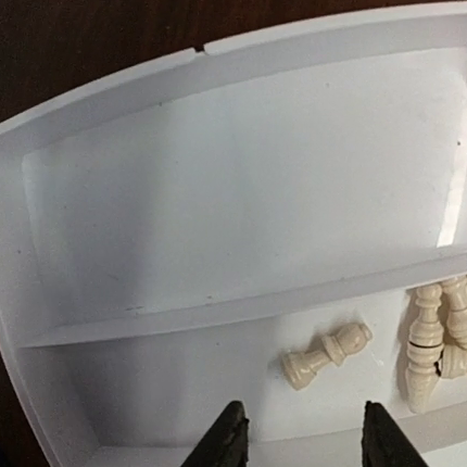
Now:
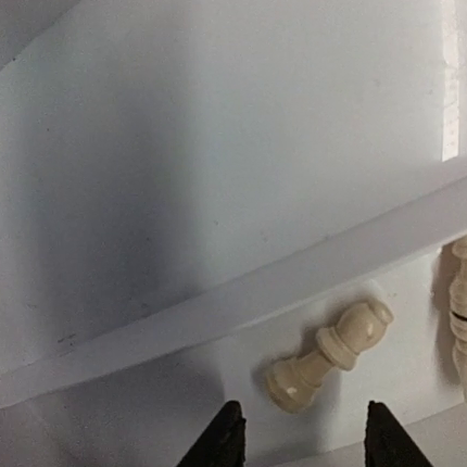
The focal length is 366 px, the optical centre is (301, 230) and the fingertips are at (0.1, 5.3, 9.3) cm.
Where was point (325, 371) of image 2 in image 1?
[324, 364]
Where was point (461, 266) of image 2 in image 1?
[419, 313]
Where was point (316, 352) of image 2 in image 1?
[320, 349]
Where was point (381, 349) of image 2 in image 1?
[361, 359]
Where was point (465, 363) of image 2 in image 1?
[412, 377]
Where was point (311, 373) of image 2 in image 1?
[314, 363]
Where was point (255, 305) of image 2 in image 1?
[287, 307]
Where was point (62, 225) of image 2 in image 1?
[166, 229]
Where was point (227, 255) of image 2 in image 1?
[277, 277]
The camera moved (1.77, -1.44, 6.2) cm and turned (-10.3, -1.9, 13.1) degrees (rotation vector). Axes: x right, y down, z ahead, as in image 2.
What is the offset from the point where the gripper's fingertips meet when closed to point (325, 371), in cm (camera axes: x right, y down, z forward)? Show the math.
Match in image 1: (324, 364)
Lens distortion: small
With the camera's turn undone = (324, 364) rotated by (10.3, 1.9, -13.1) degrees = (356, 285)
Shift in y = 285 - 371 = -86 px
Pixels from centre = 285 - 230 = 55 px
Depth = (focal length × move down - pixels from centre × move ahead) / shift = (366 × (-1.44) - 55 × 6.2) / (-86) = (-527.04 - 341) / (-86) = -868.04 / (-86) = 10.1 cm
Right of the camera ≈ 0.7 cm
Down from the camera ≈ 4.1 cm
Offset = (right, down, depth) - fingertips = (0.7, 4.1, 10.1) - (0.1, 5.3, 9.3) = (0.6, -1.2, 0.8) cm
Would the fingertips close on that exact spot? maybe
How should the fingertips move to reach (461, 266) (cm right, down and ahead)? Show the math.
Match in image 1: (419, 313)
Lens distortion: large, but it has little effect on this depth
With the camera's turn undone = (419, 313) rotated by (10.3, 1.9, -13.1) degrees = (439, 217)
Shift in y = 217 - 266 = -49 px
Pixels from centre = 217 - 230 = -13 px
Depth = (focal length × move down - pixels from centre × move ahead) / shift = (366 × (-1.44) - (-13) × 6.2) / (-49) = (-527.04 - (-80.6)) / (-49) = -446.44 / (-49) = 9.1 cm
Right of the camera ≈ 4.2 cm
Down from the camera ≈ 1.0 cm
Offset = (right, down, depth) - fingertips = (4.2, 1.0, 9.1) - (0.1, 5.3, 9.3) = (4.1, -4.3, -0.2) cm
Would the fingertips close on that exact spot? no
